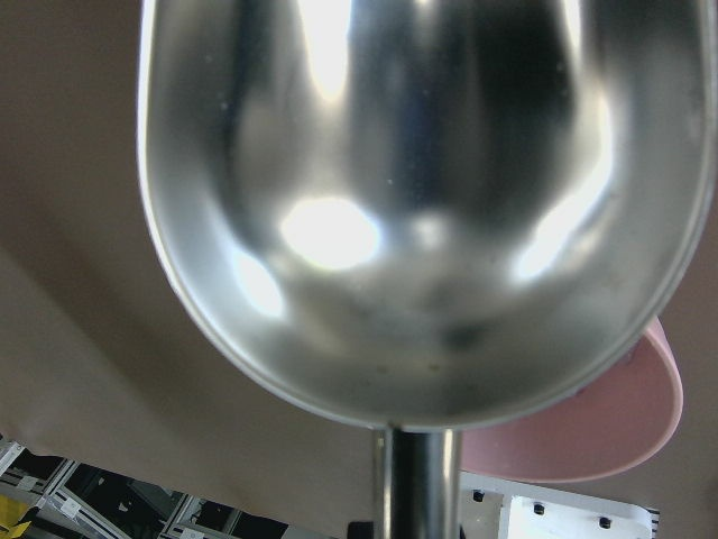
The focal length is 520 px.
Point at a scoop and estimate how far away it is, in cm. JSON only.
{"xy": [424, 208], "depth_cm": 11.2}
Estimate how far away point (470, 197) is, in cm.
11.2
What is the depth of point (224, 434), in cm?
70.0
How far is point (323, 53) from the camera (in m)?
0.112
